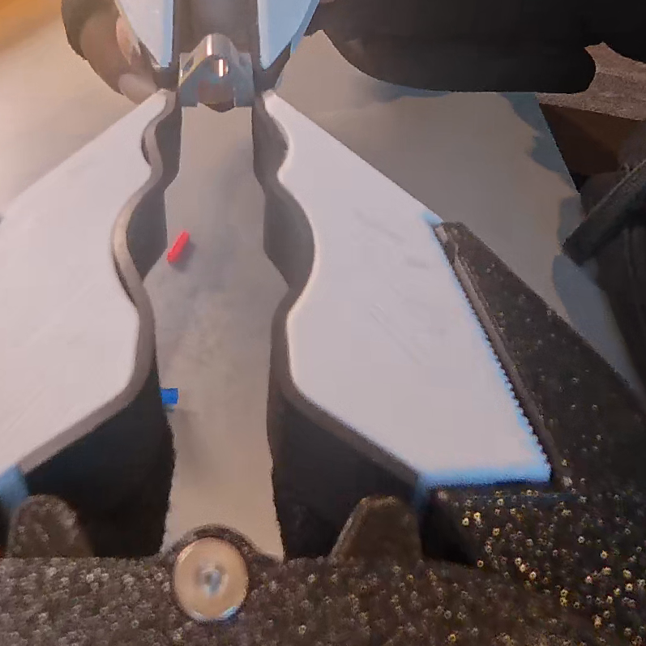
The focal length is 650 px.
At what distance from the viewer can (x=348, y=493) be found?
7.8 centimetres

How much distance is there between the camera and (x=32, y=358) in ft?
0.243

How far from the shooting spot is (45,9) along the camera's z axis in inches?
13.84

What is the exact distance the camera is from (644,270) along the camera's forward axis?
0.278m

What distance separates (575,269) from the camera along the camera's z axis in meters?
0.313

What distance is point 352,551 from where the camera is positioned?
0.213 feet

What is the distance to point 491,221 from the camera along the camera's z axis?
32.1 cm
